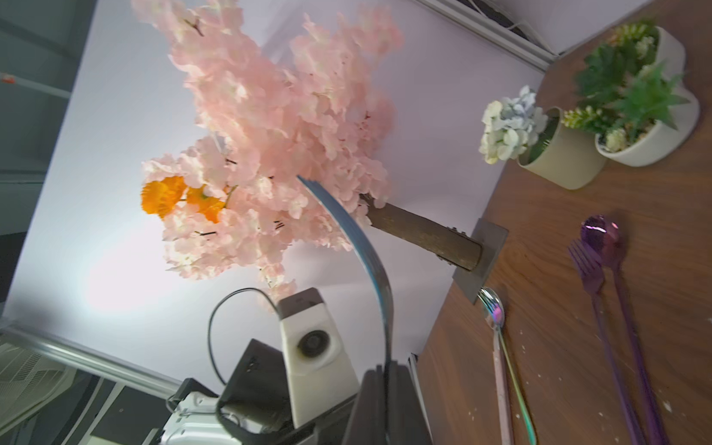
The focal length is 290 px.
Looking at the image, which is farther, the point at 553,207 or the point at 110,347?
the point at 110,347

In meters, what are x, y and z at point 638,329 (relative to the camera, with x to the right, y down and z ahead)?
(0.242, 0.086, 0.235)

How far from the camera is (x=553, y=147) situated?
1.110 ft

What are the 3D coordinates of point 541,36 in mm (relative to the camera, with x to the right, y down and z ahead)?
(373, -348, 555)

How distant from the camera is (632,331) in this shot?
0.237 m

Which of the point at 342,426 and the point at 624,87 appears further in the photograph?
the point at 624,87

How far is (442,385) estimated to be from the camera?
0.512 metres

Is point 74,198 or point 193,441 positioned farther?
point 74,198

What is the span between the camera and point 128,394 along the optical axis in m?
0.733

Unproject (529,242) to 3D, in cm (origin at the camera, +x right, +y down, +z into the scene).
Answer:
(25.6, 2.8, 41.1)

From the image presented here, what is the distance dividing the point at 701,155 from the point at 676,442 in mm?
214

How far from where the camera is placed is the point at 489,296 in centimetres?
44.0

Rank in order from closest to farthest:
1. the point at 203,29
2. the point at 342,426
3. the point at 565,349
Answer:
the point at 342,426 < the point at 565,349 < the point at 203,29

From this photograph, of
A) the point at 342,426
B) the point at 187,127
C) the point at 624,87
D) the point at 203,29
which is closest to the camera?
the point at 342,426

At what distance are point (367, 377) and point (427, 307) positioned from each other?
2.251ft

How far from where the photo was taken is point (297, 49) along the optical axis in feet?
1.298

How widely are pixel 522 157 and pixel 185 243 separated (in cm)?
49.2

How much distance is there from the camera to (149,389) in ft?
2.286

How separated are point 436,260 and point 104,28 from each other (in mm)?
852

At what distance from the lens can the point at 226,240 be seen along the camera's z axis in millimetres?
445

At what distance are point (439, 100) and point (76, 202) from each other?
2.684 ft

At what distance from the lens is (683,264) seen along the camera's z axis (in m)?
0.218

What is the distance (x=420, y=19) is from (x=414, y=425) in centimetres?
72.6
